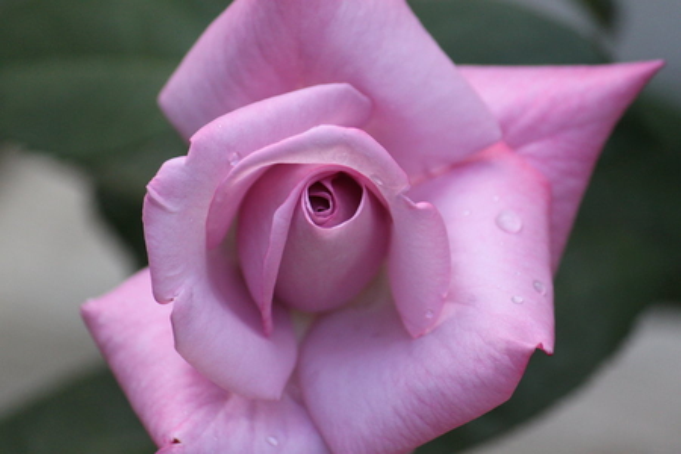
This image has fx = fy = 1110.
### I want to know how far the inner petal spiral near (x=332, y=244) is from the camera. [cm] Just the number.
17.1

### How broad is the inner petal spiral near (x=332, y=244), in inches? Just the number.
0.6

